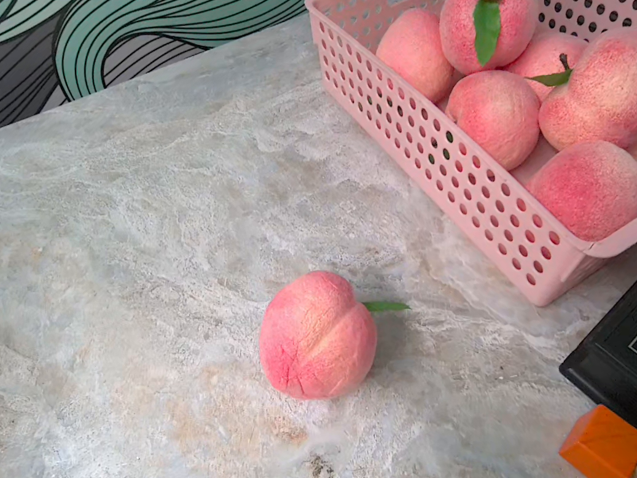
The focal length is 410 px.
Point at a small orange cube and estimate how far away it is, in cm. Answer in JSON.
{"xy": [604, 445], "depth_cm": 23.4}
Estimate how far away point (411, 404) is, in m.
0.280
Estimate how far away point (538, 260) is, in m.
0.278
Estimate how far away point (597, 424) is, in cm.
24.0
